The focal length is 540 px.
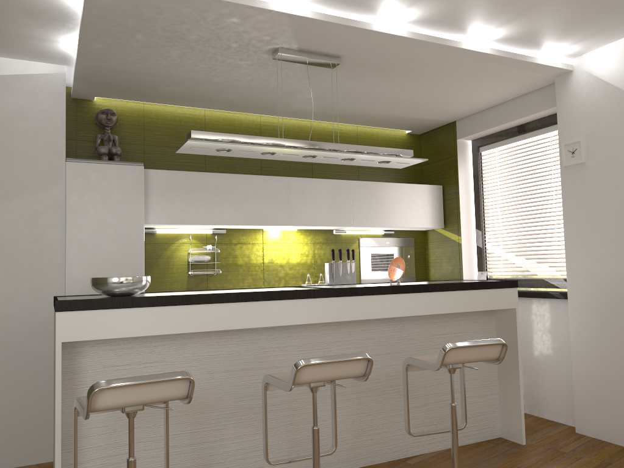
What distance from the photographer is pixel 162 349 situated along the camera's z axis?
2.92 metres

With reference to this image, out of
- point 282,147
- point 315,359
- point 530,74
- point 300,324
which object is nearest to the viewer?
point 315,359

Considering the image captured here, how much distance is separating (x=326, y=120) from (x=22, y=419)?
11.4ft

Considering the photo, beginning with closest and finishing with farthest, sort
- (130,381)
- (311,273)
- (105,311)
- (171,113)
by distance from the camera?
(130,381)
(105,311)
(171,113)
(311,273)

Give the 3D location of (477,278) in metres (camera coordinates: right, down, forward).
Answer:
(1.55, 0.42, 5.05)

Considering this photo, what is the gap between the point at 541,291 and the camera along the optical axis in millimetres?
4485

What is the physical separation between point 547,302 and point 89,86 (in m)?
3.94

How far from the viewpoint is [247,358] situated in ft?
10.3

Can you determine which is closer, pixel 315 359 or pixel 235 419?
pixel 315 359

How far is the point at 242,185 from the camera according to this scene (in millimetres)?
4538

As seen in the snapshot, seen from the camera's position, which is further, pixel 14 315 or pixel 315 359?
pixel 14 315

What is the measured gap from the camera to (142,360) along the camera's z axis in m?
2.87

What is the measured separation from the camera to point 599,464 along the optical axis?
10.9 feet

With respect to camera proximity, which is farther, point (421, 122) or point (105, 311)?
point (421, 122)

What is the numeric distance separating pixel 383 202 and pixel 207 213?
1.71 metres

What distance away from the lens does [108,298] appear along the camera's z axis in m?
2.62

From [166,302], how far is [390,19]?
2126 millimetres

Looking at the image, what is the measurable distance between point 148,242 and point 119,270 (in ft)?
1.94

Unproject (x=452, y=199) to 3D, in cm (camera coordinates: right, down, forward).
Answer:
(139, -34, 536)

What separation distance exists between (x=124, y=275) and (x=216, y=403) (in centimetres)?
140

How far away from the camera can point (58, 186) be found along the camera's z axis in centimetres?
380

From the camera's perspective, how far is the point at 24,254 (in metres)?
3.68

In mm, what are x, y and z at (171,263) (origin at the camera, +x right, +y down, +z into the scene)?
(-1182, 247, 4566)
